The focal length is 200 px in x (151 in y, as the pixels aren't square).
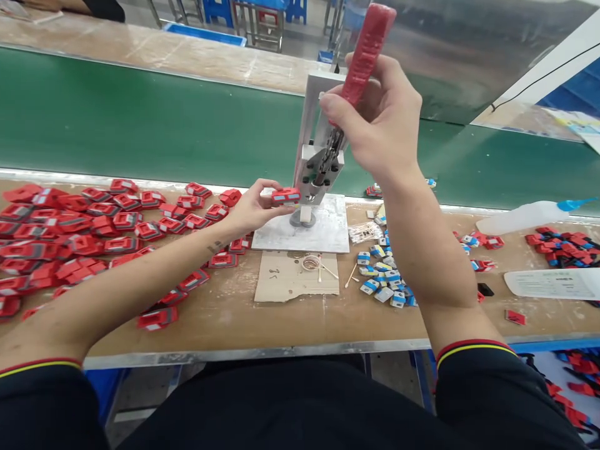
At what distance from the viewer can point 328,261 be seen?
40.2cm

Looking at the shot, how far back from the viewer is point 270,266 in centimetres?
39.0

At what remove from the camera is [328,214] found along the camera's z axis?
44.6cm

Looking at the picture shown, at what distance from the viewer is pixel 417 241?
0.654 feet

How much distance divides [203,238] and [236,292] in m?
0.16

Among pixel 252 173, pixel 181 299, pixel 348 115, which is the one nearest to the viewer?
pixel 348 115

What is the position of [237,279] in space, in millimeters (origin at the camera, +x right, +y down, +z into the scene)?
(-117, 136, 379)

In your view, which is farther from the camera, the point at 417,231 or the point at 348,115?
the point at 417,231

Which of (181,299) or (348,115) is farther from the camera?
(181,299)

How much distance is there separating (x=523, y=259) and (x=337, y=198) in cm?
54.9

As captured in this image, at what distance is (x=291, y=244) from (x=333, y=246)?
8.7 centimetres

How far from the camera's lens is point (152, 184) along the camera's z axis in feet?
1.53

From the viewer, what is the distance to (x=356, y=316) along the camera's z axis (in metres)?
0.36

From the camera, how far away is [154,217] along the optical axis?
0.42m

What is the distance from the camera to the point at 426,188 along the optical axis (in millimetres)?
181

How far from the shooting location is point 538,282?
1.212 ft

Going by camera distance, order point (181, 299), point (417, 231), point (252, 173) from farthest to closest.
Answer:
1. point (252, 173)
2. point (181, 299)
3. point (417, 231)

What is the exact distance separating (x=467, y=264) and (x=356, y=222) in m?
0.27

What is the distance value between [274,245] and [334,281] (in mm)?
153

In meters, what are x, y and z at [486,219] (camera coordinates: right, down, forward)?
(0.504, -0.021, 0.488)

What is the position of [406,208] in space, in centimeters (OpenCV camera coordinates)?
(10.8, -2.2, 19.0)

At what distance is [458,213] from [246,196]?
0.56m
